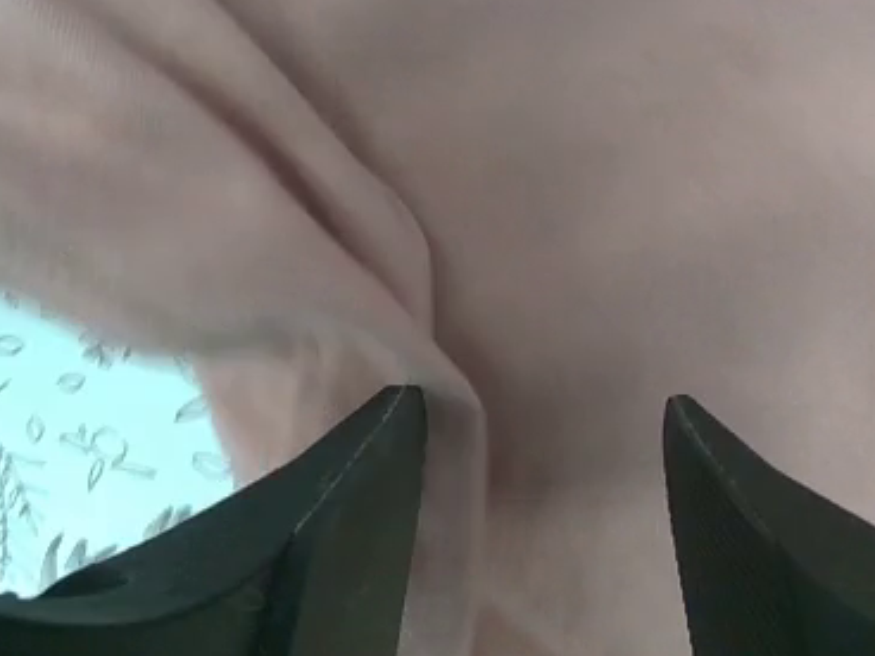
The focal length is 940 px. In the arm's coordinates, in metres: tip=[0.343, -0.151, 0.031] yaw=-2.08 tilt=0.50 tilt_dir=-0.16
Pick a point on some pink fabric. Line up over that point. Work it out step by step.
Pink fabric: at (831, 77)
Where the gripper would land: (555, 361)
Offset right in the image ≈ 0.041 m
Offset up in the image ≈ 0.052 m
Image right, in the arm's axes = (cos(yaw), sin(yaw)) = (cos(-2.08), sin(-2.08)) = (-0.487, -0.873)
Image up, in the arm's axes = (-sin(yaw), cos(yaw)) = (0.873, -0.487)
Move = offset right * image right + offset up * image up = 0.041 * (-0.487, -0.873) + 0.052 * (0.873, -0.487) = (0.025, -0.061) m
Goal = tip + move = (0.343, -0.151) + (0.025, -0.061) = (0.368, -0.212) m
Length of the move = sqrt(0.025^2 + (-0.061)^2) = 0.066 m
Lined up before the move (within 0.02 m)? 0.066 >= 0.02, so no
